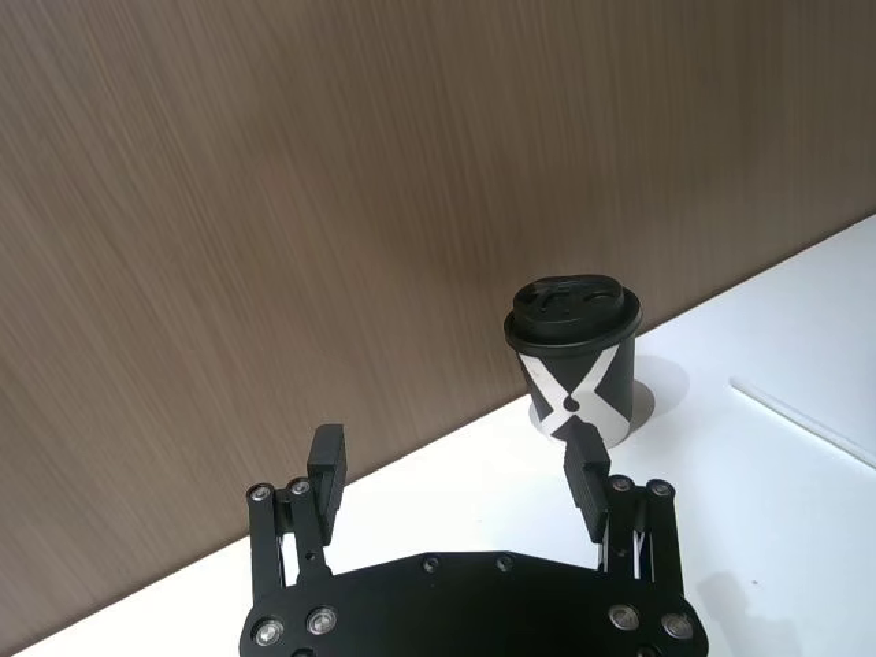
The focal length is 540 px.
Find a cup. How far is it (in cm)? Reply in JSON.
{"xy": [570, 325], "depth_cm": 33.0}
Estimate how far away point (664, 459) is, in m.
0.361
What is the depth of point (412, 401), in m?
0.423
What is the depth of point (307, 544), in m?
0.144
